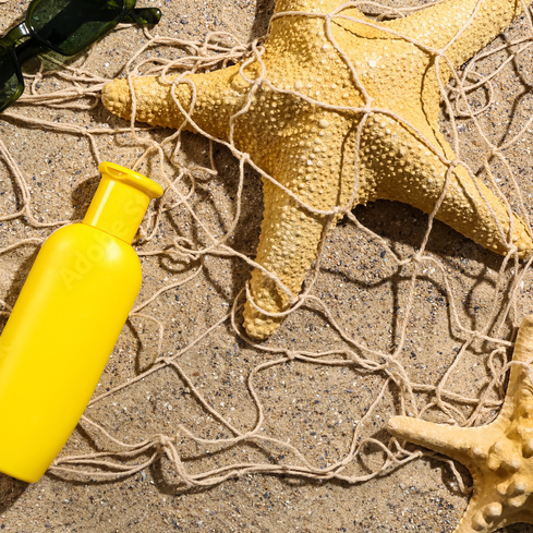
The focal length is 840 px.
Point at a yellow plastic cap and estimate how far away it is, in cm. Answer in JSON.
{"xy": [121, 201], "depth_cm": 41.9}
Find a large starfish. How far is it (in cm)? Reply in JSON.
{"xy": [335, 110], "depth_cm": 43.4}
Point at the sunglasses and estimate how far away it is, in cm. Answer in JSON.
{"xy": [26, 40], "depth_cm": 45.0}
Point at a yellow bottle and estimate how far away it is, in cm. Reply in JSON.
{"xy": [61, 330], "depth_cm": 41.7}
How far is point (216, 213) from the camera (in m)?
0.473
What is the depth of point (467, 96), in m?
0.486
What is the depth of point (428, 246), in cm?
48.0
